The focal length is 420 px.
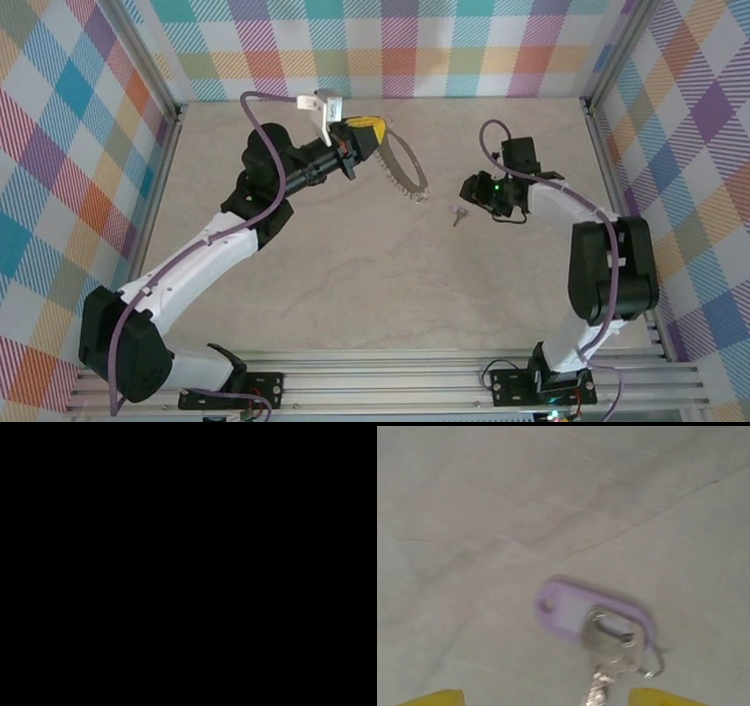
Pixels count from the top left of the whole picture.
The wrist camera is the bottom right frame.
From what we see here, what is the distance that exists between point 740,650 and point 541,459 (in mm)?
98

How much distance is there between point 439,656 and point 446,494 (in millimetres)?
78

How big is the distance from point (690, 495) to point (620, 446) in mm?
30

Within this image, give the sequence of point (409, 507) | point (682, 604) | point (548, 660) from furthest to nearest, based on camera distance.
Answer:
point (409, 507) > point (548, 660) > point (682, 604)

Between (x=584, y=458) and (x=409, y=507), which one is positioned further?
(x=409, y=507)

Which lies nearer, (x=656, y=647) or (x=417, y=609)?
(x=656, y=647)

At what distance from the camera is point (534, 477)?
167mm

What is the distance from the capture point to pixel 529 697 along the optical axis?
0.18 metres

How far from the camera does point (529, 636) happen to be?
6.92 inches

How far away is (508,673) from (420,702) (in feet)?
0.33

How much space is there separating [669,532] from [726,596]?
0.03m

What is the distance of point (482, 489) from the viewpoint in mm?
179

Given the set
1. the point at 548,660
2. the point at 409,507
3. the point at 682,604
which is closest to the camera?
the point at 682,604

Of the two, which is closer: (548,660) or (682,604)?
(682,604)

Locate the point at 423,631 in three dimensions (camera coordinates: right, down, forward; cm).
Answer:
(-6.9, 3.2, 20.5)

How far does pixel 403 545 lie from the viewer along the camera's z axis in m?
0.20

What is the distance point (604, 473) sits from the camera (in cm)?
15.3

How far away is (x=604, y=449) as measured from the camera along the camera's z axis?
0.15 meters

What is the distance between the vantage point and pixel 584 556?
6.32 inches

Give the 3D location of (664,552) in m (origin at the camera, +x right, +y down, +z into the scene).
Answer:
(0.035, -0.005, 0.146)

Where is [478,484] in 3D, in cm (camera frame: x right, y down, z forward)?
(-3.7, -3.5, 18.0)

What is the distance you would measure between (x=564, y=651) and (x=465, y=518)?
0.238ft

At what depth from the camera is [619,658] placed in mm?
157
